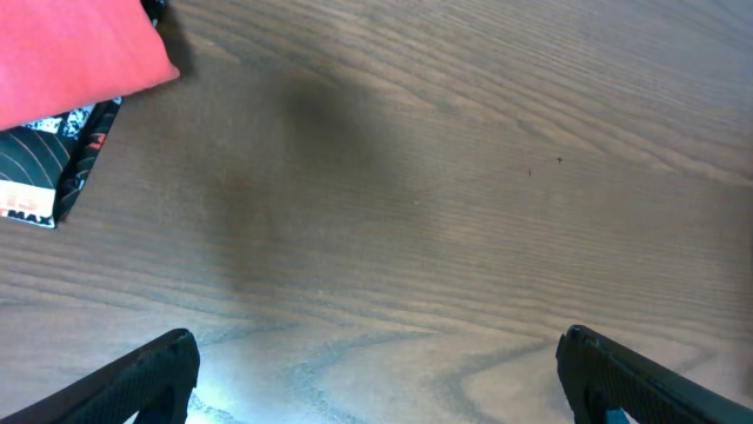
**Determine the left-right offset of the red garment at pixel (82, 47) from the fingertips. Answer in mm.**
left: 152 millimetres

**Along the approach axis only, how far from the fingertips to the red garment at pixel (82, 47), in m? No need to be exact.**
about 0.14 metres

